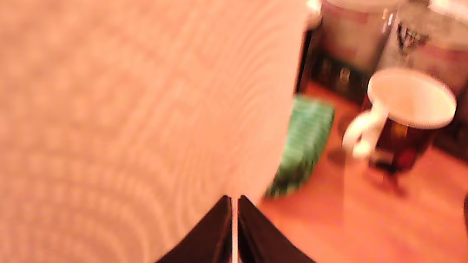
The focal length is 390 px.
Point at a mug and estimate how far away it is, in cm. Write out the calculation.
Position in the image: (410, 105)
Opposite edges: (379, 166), (423, 73)
Size in the image = √((423 - 379)² + (166 - 73)²) = 103 px
Physical size ≈ 10.7 cm
Depth = focal length × physical size / size in the image = 390 × 10.7 / 103 = 40.5 cm
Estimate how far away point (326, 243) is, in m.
0.35
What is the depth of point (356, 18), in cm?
44.4
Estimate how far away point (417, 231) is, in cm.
36.5
